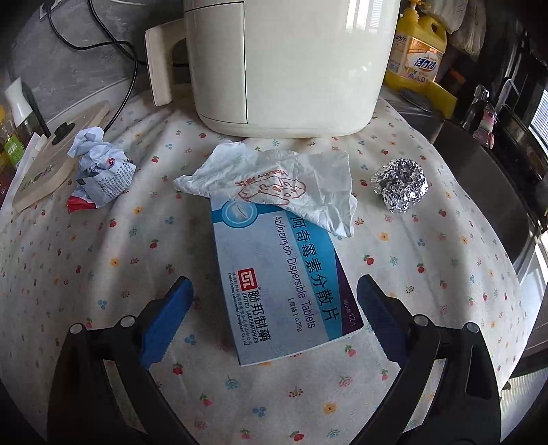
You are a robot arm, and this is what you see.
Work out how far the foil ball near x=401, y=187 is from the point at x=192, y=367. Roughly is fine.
7in
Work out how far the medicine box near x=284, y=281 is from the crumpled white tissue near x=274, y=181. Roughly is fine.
2in
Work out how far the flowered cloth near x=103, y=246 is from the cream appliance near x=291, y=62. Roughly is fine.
8in
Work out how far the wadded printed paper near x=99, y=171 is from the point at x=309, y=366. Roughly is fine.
8in
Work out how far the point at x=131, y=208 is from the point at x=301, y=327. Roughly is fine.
6in
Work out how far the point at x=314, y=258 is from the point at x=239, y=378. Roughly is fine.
3in
